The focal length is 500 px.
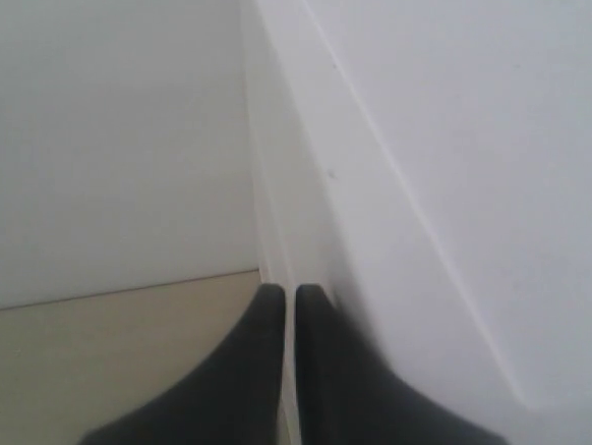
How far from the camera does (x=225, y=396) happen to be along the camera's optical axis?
0.07 meters

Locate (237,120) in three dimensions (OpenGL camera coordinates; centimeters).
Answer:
(-3.4, 6.0, -29.3)

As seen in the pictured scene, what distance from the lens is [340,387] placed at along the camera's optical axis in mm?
72

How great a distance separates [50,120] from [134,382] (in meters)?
0.17

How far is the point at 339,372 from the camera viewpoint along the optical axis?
0.254ft

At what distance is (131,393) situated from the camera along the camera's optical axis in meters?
0.33

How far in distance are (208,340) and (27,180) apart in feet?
0.51

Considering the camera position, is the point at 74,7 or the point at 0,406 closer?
the point at 74,7

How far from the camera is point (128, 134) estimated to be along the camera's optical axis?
0.939 feet

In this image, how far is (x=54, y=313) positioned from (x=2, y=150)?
141 millimetres

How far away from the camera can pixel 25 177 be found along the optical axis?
294mm

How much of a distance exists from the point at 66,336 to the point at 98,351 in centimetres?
2.8

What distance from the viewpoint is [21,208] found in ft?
1.02

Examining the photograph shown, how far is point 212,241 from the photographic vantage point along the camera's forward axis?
363 millimetres

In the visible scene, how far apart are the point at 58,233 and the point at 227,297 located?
12.4cm

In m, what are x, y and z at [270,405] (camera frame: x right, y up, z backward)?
(-0.003, -0.024, -0.067)

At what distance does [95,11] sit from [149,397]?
9.00 inches

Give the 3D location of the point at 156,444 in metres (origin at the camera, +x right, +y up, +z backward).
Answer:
(-0.014, -0.023, -0.053)

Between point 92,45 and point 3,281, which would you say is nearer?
point 92,45

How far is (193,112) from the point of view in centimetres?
28.4
